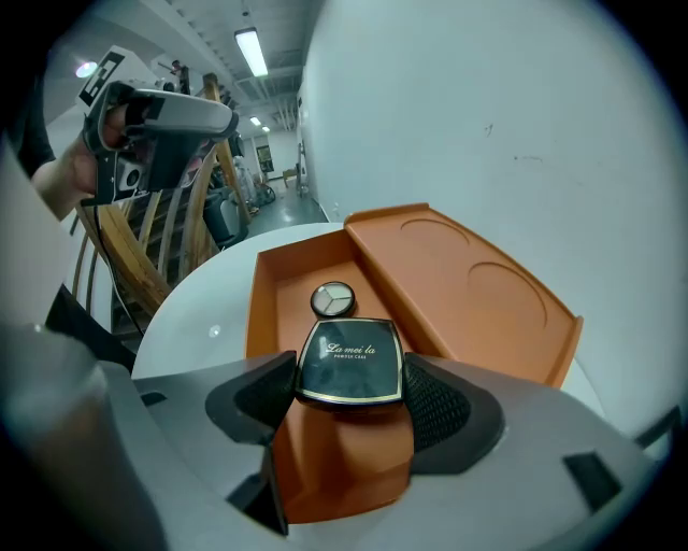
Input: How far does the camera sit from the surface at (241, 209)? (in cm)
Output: 196.8cm
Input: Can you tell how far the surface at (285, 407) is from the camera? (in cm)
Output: 7.3cm
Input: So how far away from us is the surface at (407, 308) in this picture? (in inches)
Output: 4.6in
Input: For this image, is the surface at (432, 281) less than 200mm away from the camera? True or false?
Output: true
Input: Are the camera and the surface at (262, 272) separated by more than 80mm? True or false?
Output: true
